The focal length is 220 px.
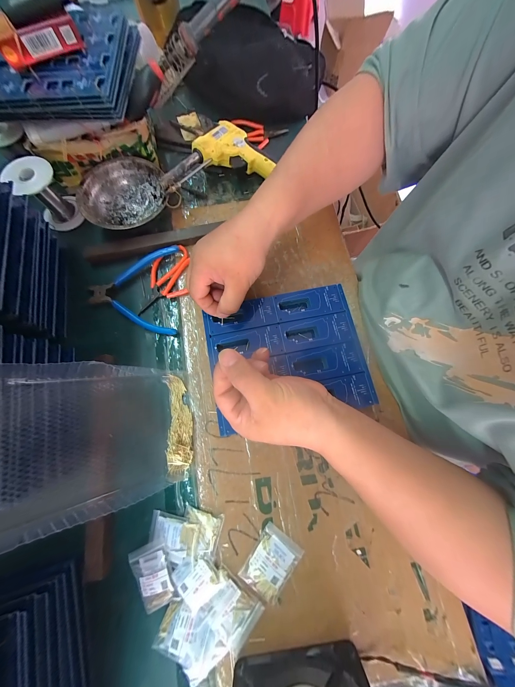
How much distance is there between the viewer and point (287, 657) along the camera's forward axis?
0.720 ft

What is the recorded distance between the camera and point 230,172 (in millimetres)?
359

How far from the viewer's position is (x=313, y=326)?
0.950 feet

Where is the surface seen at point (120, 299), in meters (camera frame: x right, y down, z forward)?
(-0.196, -0.062, 0.316)

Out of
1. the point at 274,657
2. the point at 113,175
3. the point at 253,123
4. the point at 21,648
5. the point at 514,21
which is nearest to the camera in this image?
the point at 514,21

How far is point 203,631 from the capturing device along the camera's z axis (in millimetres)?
217

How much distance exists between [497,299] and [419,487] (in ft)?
0.585

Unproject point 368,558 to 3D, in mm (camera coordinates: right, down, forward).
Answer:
(122, 236, 242)

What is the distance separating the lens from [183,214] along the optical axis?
0.355 m

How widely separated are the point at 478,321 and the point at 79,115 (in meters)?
0.519

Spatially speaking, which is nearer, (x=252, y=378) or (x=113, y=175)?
(x=252, y=378)

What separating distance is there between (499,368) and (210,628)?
363mm

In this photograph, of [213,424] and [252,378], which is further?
[213,424]

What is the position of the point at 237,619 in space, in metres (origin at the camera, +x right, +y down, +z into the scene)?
(-0.021, 0.279, 0.223)

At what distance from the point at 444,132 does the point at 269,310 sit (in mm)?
252

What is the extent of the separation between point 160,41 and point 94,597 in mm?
923

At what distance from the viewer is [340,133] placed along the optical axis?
236 millimetres

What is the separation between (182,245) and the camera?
1.088 ft

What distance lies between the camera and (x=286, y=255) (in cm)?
33.8

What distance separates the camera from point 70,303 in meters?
0.327

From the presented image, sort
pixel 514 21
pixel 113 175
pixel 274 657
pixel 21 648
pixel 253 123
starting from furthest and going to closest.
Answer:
pixel 253 123 → pixel 113 175 → pixel 274 657 → pixel 21 648 → pixel 514 21

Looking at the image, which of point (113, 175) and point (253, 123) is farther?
point (253, 123)

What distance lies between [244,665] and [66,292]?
0.491 meters
